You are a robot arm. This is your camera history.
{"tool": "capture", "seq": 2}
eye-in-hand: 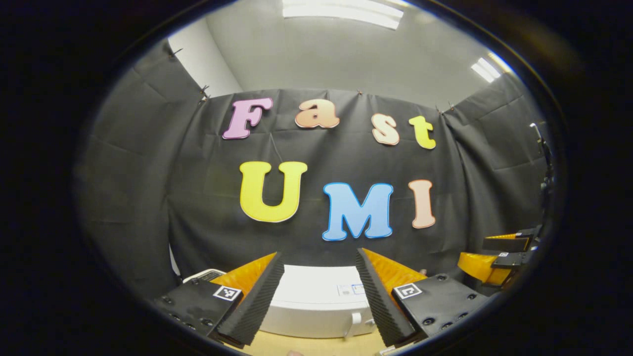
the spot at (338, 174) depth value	76 centimeters
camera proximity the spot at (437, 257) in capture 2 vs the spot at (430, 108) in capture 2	the spot at (437, 257) in capture 2
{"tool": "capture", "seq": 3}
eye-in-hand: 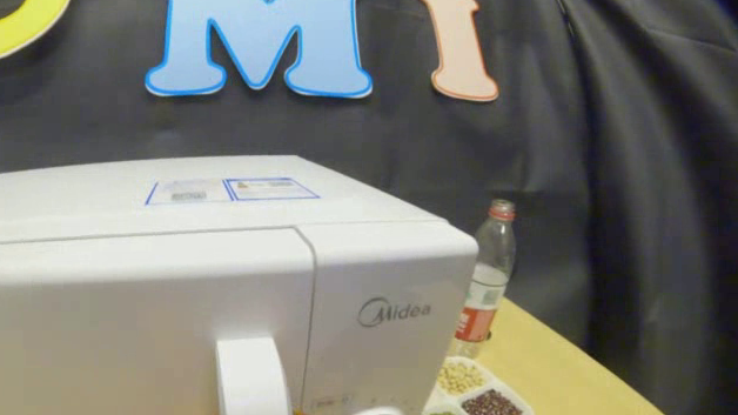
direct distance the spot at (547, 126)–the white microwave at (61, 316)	91 centimeters
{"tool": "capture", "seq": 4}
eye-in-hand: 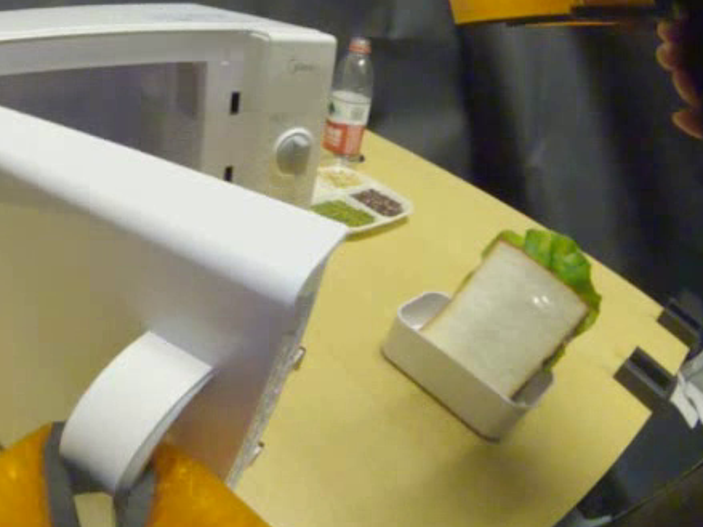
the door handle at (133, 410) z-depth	11 centimeters
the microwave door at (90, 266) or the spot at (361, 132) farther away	the spot at (361, 132)
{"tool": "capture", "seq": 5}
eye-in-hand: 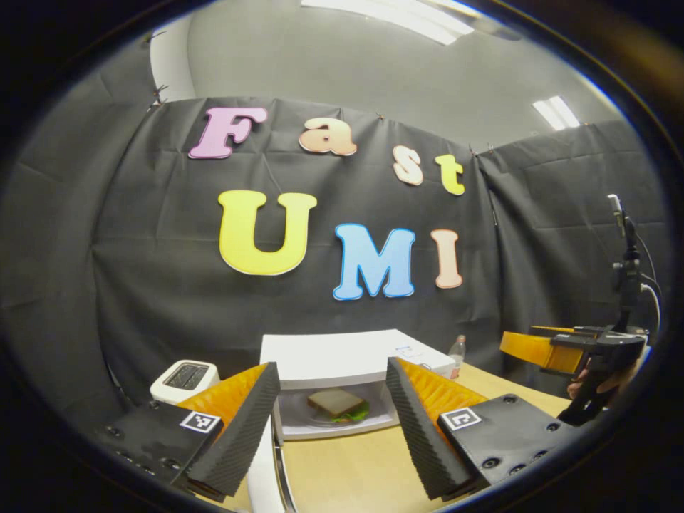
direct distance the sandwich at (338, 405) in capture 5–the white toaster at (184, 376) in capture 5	41 centimeters
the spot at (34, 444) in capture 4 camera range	11 centimeters
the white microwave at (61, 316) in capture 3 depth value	8 centimeters
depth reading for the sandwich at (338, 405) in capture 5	49 centimeters
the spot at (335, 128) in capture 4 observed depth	76 centimeters
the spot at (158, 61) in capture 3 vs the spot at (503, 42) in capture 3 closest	the spot at (158, 61) in capture 3
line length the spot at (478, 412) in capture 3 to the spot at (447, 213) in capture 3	41 centimeters
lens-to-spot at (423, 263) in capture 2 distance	62 centimeters
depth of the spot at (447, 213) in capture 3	69 centimeters
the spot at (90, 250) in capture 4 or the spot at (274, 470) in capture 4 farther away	the spot at (274, 470) in capture 4
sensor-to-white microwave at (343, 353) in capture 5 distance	50 centimeters
